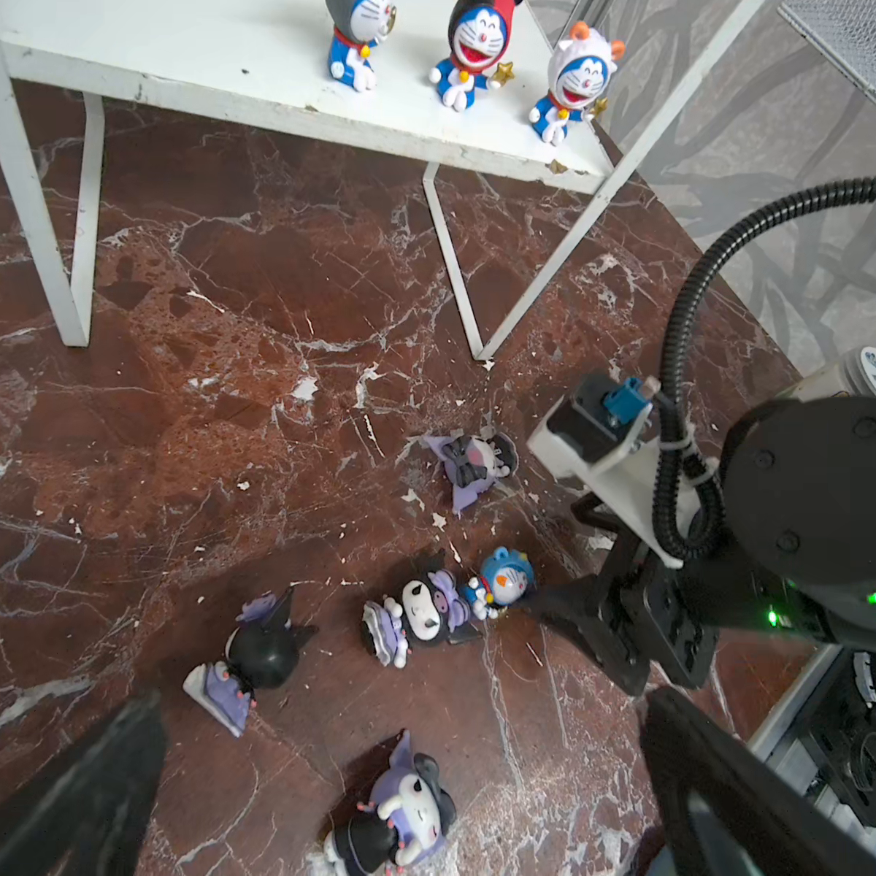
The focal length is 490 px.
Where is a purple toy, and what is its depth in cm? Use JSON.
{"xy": [477, 460], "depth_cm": 32.5}
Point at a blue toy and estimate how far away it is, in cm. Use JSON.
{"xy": [506, 576], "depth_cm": 31.1}
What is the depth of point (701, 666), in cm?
24.8
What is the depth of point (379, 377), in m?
0.368
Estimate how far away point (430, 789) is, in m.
0.237
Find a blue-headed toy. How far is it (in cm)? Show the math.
Location: (584, 59)
Opposite edges: (548, 75), (597, 97)
Span in pixels = sqrt((597 - 548)^2 + (97 - 75)^2) = 54 px
True span ≈ 2.7 cm
Depth = focal length * true span / span in pixels = 490 * 2.7 / 54 = 24.5 cm
